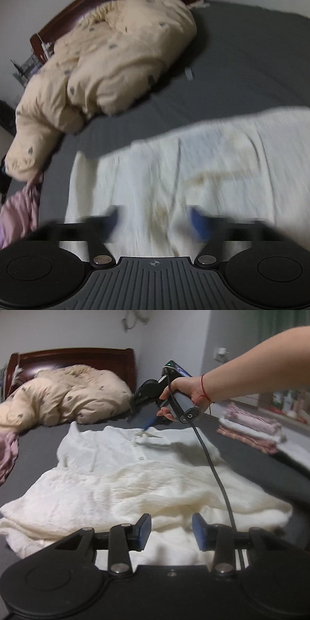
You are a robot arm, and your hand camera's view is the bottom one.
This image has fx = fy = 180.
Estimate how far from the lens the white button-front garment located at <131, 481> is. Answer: 24.8 cm
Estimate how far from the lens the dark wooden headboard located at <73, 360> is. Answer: 153.9 cm
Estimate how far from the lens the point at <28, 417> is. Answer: 57.2 cm
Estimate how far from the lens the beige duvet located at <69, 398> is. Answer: 66.4 cm
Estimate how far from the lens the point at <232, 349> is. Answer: 109.7 cm
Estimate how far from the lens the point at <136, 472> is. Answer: 25.4 cm
